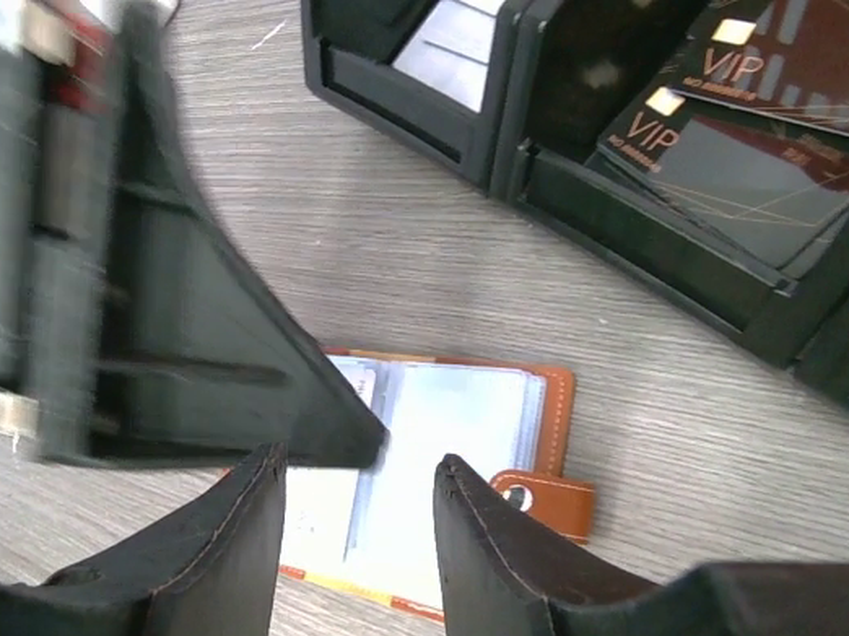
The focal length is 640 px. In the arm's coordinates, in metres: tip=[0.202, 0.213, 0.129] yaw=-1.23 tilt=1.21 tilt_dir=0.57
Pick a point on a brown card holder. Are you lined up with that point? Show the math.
Brown card holder: pixel (555, 500)
Spot straight below the gripper: (510, 507)
Offset right in the picture ≈ 0.022 m
Offset up in the picture ≈ 0.000 m
Picture right, in the arm's axes = (cos(yaw), sin(yaw)) = (cos(-1.23), sin(-1.23)) = (0.334, -0.942)
Picture up, in the arm's axes = (-sin(yaw), cos(yaw)) = (0.942, 0.334)
Move = offset right · picture right + offset up · picture up = 0.022 · (0.334, -0.942) + 0.000 · (0.942, 0.334) = (0.007, -0.021) m
New position = tip + move = (0.202, 0.213) + (0.007, -0.021) = (0.209, 0.192) m
Length of the move = √(0.007² + (-0.021)²) = 0.022 m
Lined up (within 0.02 m)? 0.022 ≥ 0.02, so no
